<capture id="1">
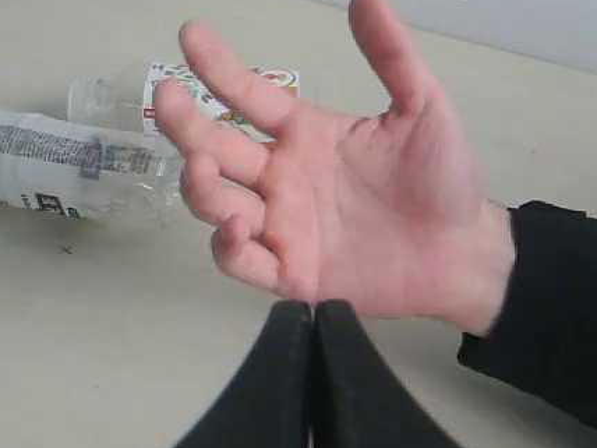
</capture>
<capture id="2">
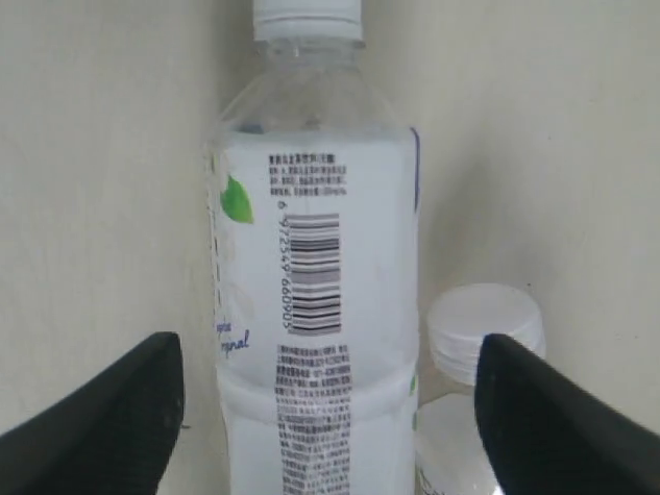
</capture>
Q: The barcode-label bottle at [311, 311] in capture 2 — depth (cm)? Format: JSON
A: {"answer_cm": 13.1}
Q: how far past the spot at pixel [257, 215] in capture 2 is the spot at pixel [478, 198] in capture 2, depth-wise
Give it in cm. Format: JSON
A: {"answer_cm": 9.0}
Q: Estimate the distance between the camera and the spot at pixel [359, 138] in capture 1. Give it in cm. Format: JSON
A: {"answer_cm": 27.6}
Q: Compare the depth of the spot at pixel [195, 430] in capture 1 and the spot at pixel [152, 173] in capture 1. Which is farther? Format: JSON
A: {"answer": "spot at pixel [152, 173] in capture 1"}
